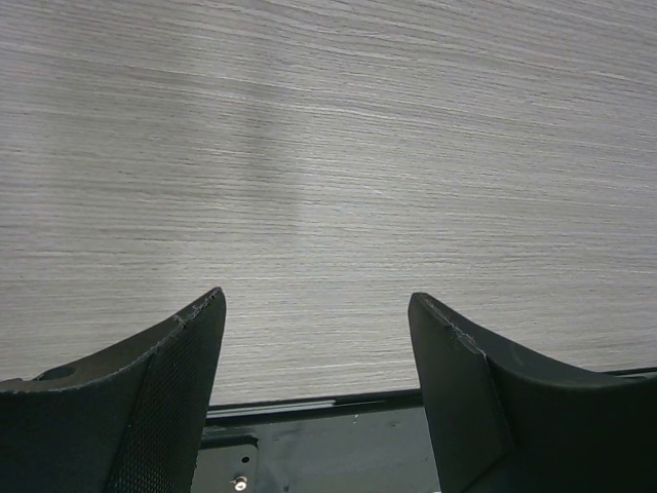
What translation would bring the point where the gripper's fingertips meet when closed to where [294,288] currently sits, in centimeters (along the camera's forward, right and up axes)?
(14.5, -2.2, -1.0)

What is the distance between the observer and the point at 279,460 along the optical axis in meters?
0.34

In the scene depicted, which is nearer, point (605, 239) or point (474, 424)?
point (474, 424)

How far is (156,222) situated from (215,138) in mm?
64

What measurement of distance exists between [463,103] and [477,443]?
25.9 cm

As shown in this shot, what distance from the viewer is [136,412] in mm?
76

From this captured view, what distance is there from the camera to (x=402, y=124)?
28.1 cm

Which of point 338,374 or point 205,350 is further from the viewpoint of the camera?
point 338,374

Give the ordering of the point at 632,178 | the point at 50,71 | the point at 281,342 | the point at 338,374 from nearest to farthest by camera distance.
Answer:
the point at 50,71 < the point at 281,342 < the point at 338,374 < the point at 632,178

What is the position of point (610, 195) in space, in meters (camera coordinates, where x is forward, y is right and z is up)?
(0.356, 0.251, 0.047)

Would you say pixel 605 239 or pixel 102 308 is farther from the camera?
pixel 605 239

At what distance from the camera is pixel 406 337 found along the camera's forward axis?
338mm

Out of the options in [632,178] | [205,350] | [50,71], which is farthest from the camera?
[632,178]

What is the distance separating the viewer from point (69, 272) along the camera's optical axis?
24.7cm

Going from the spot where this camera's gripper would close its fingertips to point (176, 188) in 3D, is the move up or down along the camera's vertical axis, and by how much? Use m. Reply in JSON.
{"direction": "up", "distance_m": 0.056}

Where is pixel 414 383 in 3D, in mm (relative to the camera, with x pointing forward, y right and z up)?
(356, 75, -119)

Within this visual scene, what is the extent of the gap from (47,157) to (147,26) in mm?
93

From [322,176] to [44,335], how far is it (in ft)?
0.68

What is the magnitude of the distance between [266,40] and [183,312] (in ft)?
0.62

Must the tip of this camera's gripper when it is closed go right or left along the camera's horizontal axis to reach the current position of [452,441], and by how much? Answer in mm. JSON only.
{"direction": "right", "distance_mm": 34}

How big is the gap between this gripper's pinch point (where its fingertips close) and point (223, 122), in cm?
15.0

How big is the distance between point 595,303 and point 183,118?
405mm

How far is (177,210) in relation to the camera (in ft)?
0.83

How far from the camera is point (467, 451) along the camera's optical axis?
0.09m

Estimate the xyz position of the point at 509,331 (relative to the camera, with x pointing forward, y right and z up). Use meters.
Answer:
(0.370, 0.166, -0.076)

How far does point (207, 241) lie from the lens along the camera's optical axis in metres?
0.27

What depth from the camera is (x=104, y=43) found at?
0.713ft
